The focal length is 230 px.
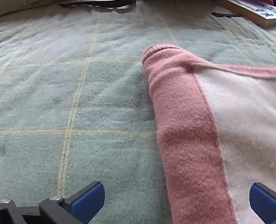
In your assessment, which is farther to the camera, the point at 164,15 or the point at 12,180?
the point at 164,15

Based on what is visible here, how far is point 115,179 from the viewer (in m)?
0.23

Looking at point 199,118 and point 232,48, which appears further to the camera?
point 232,48

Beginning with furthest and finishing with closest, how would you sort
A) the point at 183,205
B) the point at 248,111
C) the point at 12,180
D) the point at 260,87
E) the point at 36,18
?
1. the point at 36,18
2. the point at 260,87
3. the point at 248,111
4. the point at 12,180
5. the point at 183,205

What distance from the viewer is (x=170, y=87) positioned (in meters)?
0.27

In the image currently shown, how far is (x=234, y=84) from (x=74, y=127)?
0.21m

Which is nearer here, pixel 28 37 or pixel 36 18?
pixel 28 37

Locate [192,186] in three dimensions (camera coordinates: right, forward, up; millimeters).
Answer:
(46, 190, -64)

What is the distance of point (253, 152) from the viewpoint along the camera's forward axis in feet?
0.70

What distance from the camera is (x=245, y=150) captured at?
21.4cm

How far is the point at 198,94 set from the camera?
0.834ft

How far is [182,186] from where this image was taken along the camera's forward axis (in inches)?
7.65

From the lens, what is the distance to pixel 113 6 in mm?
603

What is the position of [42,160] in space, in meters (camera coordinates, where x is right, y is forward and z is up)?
(-0.107, 0.240, -0.051)

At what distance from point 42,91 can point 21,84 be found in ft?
0.15

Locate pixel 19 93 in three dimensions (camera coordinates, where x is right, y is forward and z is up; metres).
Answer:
(-0.180, 0.321, 0.030)

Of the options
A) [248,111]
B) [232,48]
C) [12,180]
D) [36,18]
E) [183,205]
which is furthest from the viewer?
[36,18]

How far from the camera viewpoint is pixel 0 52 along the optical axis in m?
0.42

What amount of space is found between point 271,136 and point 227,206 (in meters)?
0.10

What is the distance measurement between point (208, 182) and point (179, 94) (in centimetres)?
10.7

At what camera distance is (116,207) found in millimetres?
208

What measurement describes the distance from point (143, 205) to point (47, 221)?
0.14 metres

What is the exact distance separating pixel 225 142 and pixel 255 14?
62.8 cm
